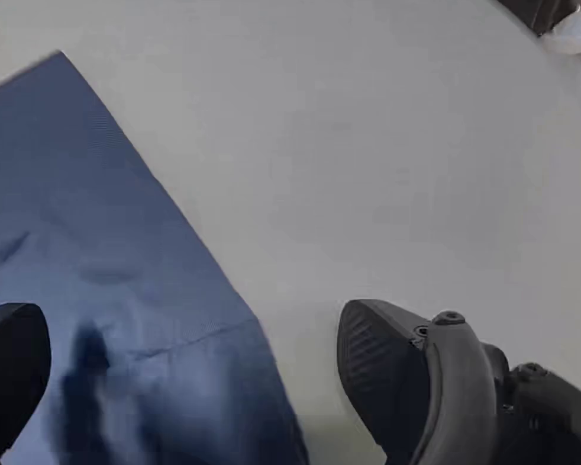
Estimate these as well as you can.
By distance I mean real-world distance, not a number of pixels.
So how far is pixel x=319, y=5 from pixel x=122, y=78? Reply in plain English.

The distance from pixel x=319, y=5 to pixel x=122, y=78 is 17.9 cm.

Which one's nearer, pixel x=241, y=244 or pixel x=122, y=78? Reply in plain English.

Of pixel x=241, y=244 and pixel x=122, y=78, nearest the camera position is pixel x=241, y=244.

What depth would a depth sensor at the camera report for pixel x=254, y=51? Reply in plain English.

The z-distance from the camera to pixel x=254, y=51 is 20.4 cm.

When you look at this picture and think about how far things are from the camera, which would you say is nearer, pixel x=319, y=5 or pixel x=74, y=161? Reply in plain English.

Comparing pixel x=319, y=5 and pixel x=74, y=161, the smaller distance from the camera belongs to pixel x=74, y=161.

What distance separates pixel x=193, y=295 from the camera? Reply in plain English.

The depth of pixel x=193, y=295 is 13.4 cm.

